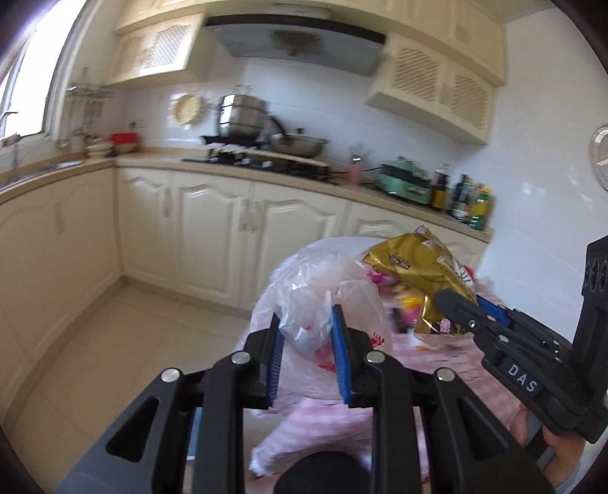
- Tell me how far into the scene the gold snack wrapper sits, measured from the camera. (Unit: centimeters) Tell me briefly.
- Approximately 16.6cm.
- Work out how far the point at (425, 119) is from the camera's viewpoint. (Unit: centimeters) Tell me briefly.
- Close to 112.5cm.
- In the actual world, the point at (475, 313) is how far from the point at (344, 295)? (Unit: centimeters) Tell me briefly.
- approx 8.9cm
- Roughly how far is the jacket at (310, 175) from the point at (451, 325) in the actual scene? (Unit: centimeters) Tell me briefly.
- I can't see the jacket here.
